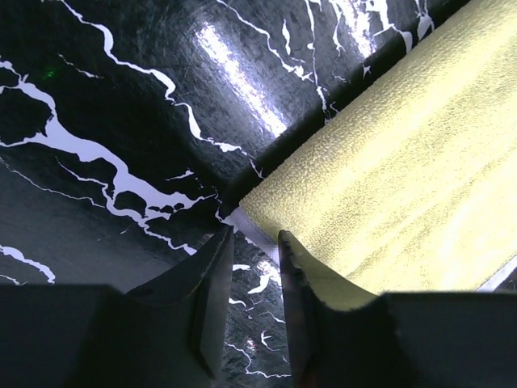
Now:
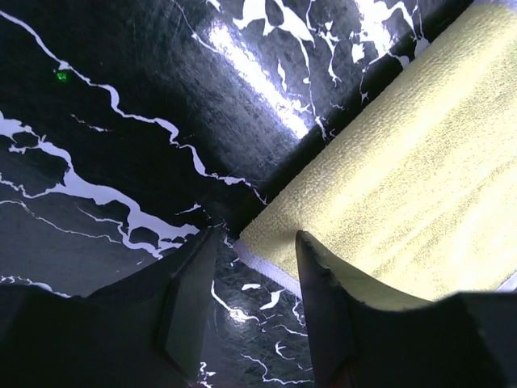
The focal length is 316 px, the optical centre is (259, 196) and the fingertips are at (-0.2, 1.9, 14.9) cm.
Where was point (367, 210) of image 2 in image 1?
[367, 190]
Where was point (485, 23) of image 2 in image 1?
[498, 5]
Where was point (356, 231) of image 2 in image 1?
[354, 211]
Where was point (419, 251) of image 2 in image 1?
[410, 242]
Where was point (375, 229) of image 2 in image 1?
[372, 212]
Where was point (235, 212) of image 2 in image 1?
[229, 184]
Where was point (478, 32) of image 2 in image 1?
[491, 13]
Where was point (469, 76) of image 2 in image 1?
[478, 59]
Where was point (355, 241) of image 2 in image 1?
[352, 222]
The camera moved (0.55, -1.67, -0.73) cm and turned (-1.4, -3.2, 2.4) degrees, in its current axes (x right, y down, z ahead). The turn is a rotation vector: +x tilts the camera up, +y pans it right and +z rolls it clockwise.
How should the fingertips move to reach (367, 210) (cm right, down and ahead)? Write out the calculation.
In image 1: (367, 190)
Lens distortion: small
Without the rotation = (367, 190) rotated by (1.4, 3.2, -2.4) degrees = (387, 177)
Shift in y = 177 - 210 = -33 px
Pixels from centre = 177 - 196 = -19 px
Depth = (focal length * move down - pixels from centre * move ahead) / shift = (316 * (-1.67) - (-19) * (-0.73)) / (-33) = (-527.72 - 13.87) / (-33) = -541.59 / (-33) = 16.4 cm
Right of the camera = (x - centre x) * depth / focal length = (367 - 259) * 16.4 / 316 = 5.6 cm
Down from the camera = (y - centre y) * depth / focal length = (210 - 196) * 16.4 / 316 = 0.7 cm
From the fingertips = (right, down, depth) - fingertips = (5.6, 0.7, 16.4) - (-0.2, 1.9, 14.9) = (5.8, -1.2, 1.5) cm
Between the fingers? no
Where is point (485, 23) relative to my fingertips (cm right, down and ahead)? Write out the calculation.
In image 1: (498, 5)
Lens distortion: small
Without the rotation = (498, 5) rotated by (1.4, 3.2, -2.4) degrees = (522, -26)
Shift in y = -26 - 23 = -49 px
Pixels from centre = -26 - 196 = -222 px
Depth = (focal length * move down - pixels from centre * move ahead) / shift = (316 * (-1.67) - (-222) * (-0.73)) / (-49) = (-527.72 - 162.06) / (-49) = -689.78 / (-49) = 14.1 cm
Right of the camera = (x - centre x) * depth / focal length = (485 - 259) * 14.1 / 316 = 10.1 cm
Down from the camera = (y - centre y) * depth / focal length = (23 - 196) * 14.1 / 316 = -7.7 cm
From the fingertips = (right, down, depth) - fingertips = (10.1, -7.7, 14.1) - (-0.2, 1.9, 14.9) = (10.3, -9.6, -0.8) cm
Between the fingers? no
